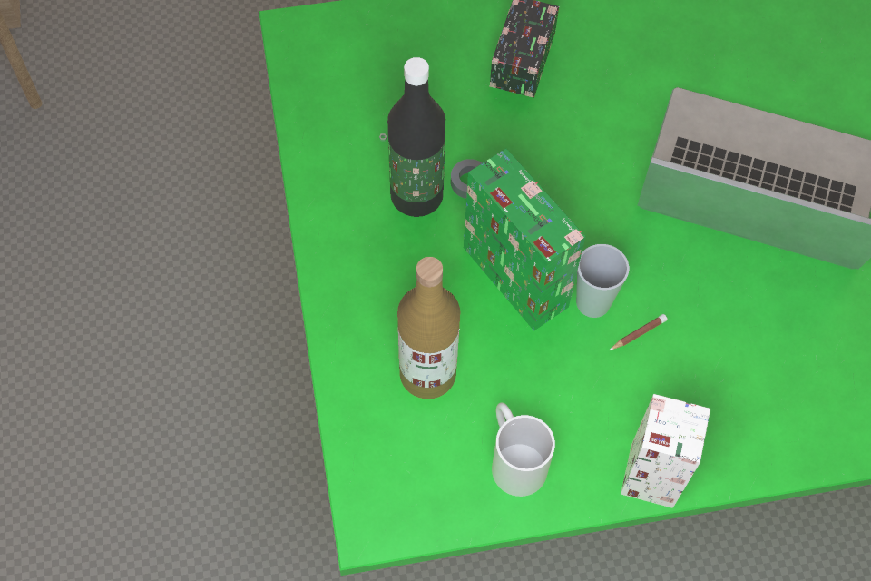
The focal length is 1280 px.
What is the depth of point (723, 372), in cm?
171.8
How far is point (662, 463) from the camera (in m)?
1.51
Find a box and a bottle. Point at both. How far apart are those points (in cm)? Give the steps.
Box: pixel (665, 450), depth ≈ 147.8 cm
Bottle: pixel (416, 145), depth ≈ 165.5 cm
Offset in the image plane ≈ 47.1 cm
Depth offset = 165.5 − 147.8 = 17.7 cm
Total distance = √(offset in the image plane² + depth offset²) = √(47.1² + 17.7²) = 50.3 cm
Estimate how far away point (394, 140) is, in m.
1.67
